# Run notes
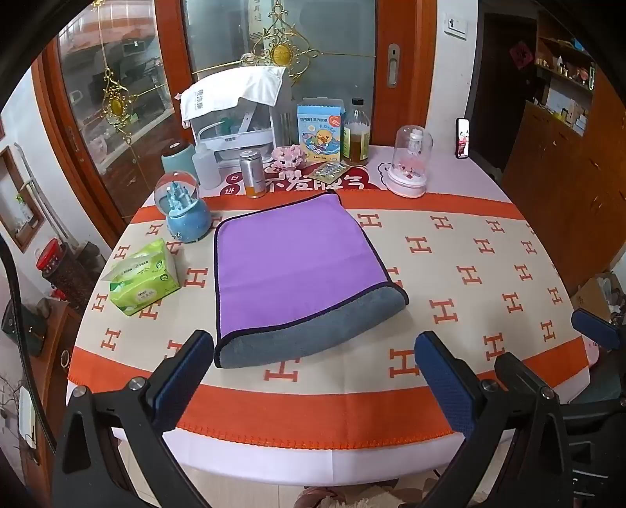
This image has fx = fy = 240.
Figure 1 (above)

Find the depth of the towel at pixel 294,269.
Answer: The depth is 0.417 m.
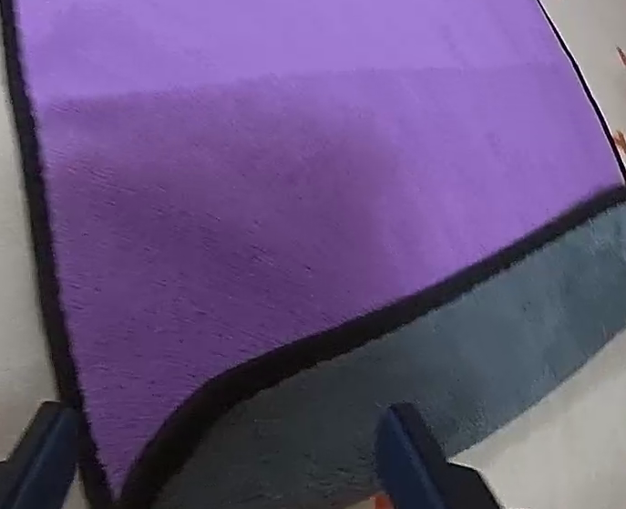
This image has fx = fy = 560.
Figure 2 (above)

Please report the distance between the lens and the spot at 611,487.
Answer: Somewhere near 0.218 m.
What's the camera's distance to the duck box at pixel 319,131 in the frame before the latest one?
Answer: Around 0.602 m.
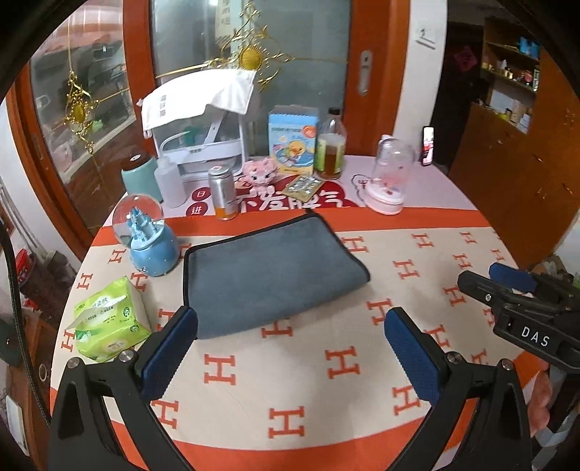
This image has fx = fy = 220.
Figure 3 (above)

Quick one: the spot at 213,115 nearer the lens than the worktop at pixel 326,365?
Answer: No
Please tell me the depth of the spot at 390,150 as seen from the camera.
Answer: Close to 0.412 m.
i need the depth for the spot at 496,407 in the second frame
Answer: Approximately 0.187 m.
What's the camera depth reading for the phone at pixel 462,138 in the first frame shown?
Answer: I'd say 0.669 m.
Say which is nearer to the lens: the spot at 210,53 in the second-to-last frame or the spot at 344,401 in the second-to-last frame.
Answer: The closer one is the spot at 344,401 in the second-to-last frame.
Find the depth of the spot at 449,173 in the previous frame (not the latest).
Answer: Roughly 0.224 m from the viewpoint.
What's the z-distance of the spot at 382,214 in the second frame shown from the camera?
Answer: 0.204 m or so.
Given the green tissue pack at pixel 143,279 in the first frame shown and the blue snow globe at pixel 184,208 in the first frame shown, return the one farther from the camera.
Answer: The blue snow globe is the more distant one.
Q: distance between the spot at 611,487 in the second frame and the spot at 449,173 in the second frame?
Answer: Best guess: 0.162 m.
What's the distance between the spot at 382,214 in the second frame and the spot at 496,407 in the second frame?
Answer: 0.081 m
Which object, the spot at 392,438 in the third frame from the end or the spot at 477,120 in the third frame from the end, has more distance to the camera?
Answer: Looks like the spot at 477,120 in the third frame from the end.
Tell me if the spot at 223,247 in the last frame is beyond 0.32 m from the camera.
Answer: Yes
